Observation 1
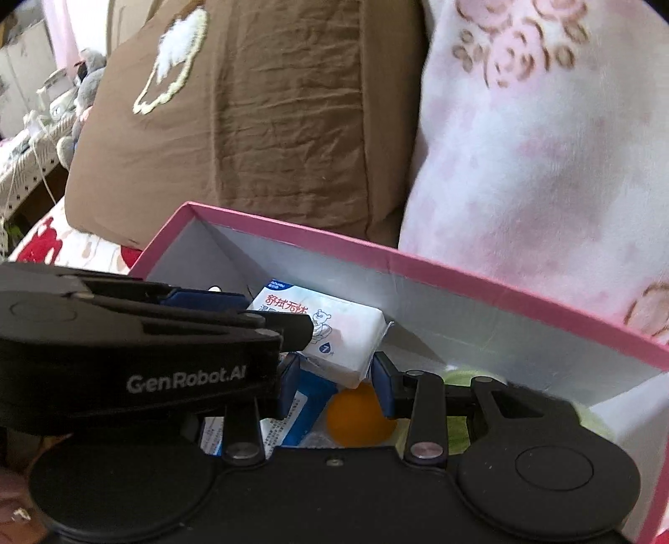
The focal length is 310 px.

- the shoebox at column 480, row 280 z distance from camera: 11 cm
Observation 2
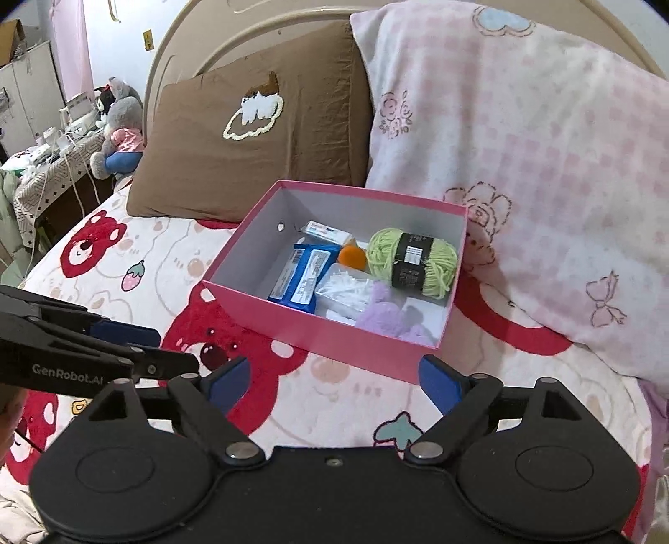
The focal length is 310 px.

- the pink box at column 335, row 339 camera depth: 33 cm
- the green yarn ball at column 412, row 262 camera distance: 37 cm
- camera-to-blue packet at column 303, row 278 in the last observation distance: 43 cm
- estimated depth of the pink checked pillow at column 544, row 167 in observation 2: 28 cm
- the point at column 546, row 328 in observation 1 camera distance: 10 cm
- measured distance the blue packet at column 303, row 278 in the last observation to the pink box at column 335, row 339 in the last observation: 13 cm
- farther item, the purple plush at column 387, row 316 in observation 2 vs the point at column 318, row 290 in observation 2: the point at column 318, row 290 in observation 2
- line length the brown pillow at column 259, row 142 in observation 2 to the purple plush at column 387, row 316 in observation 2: 35 cm
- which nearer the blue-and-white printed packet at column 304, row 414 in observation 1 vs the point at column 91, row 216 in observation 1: the blue-and-white printed packet at column 304, row 414 in observation 1
